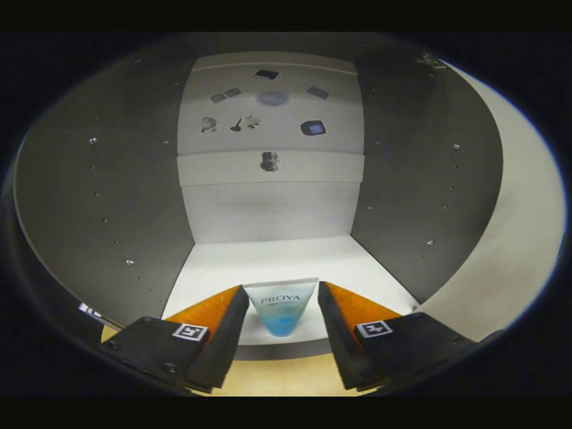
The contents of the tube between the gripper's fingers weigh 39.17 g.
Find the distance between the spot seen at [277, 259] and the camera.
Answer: Approx. 36cm
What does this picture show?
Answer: A fisheye view shows a gripper with a white and blue PROYA tube between its fingers, inside a compartment with dark sides and a pale back.
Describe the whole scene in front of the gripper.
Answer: A two-fingered gripper with black and orange parts is at the bottom of a wide fisheye view, with a white and blue tube between its fingers. Beyond it is a box-like space with dark side panels, a white base and a pale back surface. Several small dark and grey pictures or shapes are spread over the upper part of the back.
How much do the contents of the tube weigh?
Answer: 39.17 g
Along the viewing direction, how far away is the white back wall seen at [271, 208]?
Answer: Approx. 40cm
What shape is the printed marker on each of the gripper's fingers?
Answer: Roughly square
